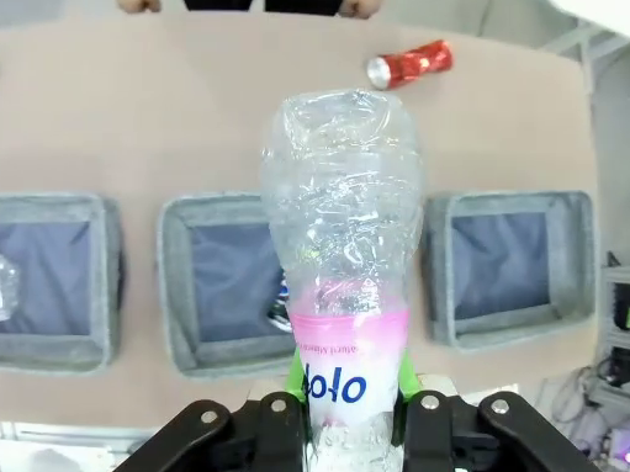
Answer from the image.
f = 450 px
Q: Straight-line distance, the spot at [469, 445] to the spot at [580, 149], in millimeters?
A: 802 millimeters
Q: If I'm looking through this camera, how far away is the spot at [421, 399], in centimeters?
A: 11.2 centimeters
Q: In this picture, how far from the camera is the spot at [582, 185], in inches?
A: 28.5 inches
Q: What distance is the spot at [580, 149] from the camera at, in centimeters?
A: 72.5 centimeters
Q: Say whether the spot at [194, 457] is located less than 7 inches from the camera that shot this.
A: yes
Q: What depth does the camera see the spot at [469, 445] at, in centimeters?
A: 10.2 centimeters
